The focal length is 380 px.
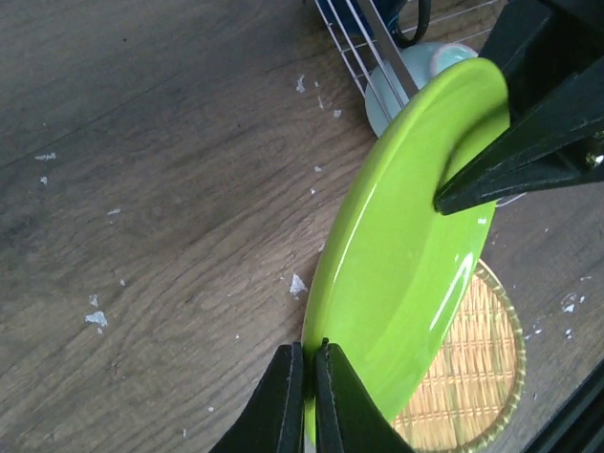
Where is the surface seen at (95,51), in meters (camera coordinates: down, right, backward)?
(-0.157, -0.185, -0.336)

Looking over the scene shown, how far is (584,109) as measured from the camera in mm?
122

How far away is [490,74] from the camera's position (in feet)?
0.396

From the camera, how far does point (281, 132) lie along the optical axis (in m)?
0.359

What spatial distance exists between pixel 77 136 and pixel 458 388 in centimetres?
39.7

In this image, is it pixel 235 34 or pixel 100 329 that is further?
pixel 235 34

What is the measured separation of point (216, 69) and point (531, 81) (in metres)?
0.284

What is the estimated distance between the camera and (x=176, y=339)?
30.6 centimetres

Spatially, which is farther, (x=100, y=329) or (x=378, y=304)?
(x=100, y=329)

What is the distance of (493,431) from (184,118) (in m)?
0.385

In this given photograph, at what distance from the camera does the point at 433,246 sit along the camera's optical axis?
17.2 cm

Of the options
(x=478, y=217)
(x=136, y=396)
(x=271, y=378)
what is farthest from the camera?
(x=136, y=396)

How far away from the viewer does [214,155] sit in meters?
0.341

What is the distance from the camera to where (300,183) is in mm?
354

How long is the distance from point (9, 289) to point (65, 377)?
0.080 m

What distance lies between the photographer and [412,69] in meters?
0.315

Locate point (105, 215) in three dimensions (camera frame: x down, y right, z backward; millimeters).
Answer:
(-9, -163, -312)

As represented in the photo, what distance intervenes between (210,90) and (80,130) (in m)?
0.117

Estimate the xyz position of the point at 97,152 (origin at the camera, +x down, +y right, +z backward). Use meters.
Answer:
(-0.063, -0.174, -0.320)

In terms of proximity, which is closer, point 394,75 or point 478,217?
point 478,217

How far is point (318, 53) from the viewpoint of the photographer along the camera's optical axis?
15.11 inches

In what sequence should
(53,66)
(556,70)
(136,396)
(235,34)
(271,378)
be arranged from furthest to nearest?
(235,34) > (53,66) > (136,396) > (556,70) > (271,378)

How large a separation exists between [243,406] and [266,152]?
0.732ft
